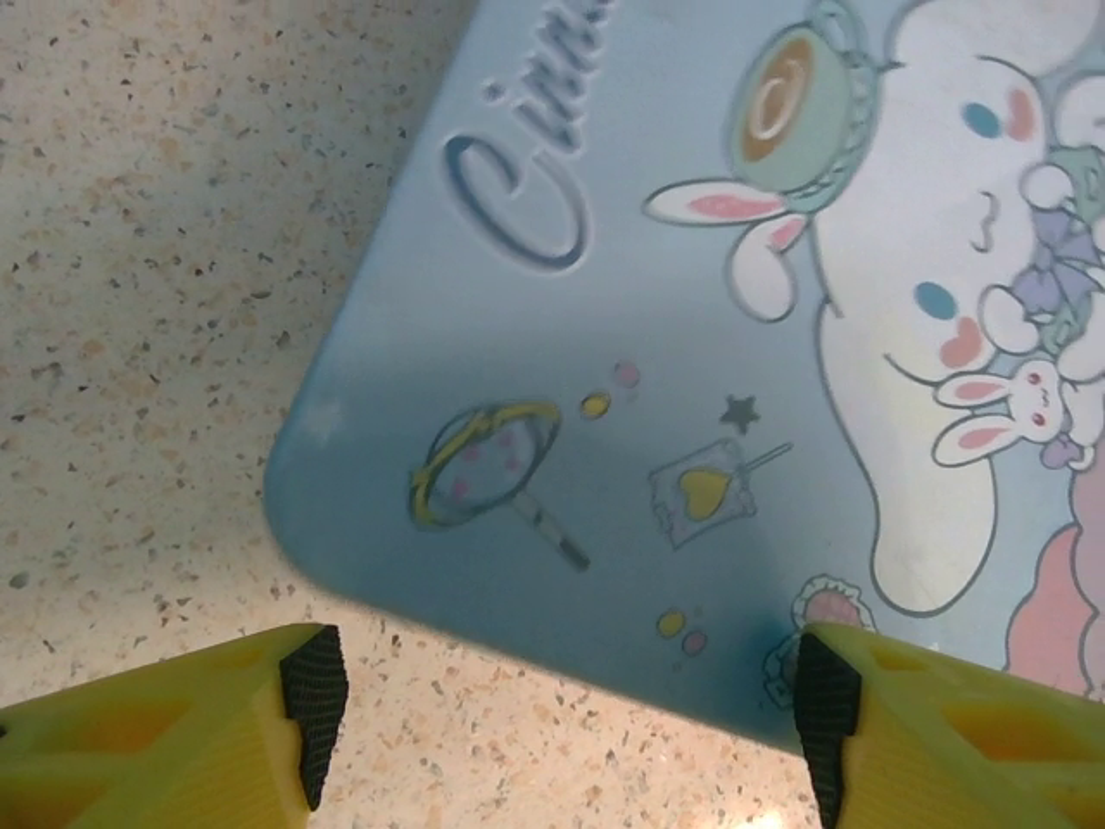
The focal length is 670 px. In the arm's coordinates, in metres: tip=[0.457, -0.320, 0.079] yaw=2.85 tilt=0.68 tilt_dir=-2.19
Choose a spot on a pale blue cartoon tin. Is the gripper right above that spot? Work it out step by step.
Pale blue cartoon tin: pixel (712, 358)
Spot straight below the gripper: (561, 660)
Error right in the picture ≈ 0.019 m
Error up in the picture ≈ 0.041 m
Picture right, in the arm's axes = (cos(yaw), sin(yaw)) = (cos(2.85), sin(2.85)) = (-0.958, 0.287)
Picture up, in the arm's axes = (-sin(yaw), cos(yaw)) = (-0.287, -0.958)
Move = error right · picture right + error up · picture up = 0.019 · (-0.958, 0.287) + 0.041 · (-0.287, -0.958) = (-0.030, -0.034) m
Goal = tip + move = (0.457, -0.320) + (-0.030, -0.034) = (0.427, -0.354) m
Length of the move = √((-0.030)² + (-0.034)²) = 0.045 m
Lined up (within 0.02 m)? 0.045 ≥ 0.02, so no
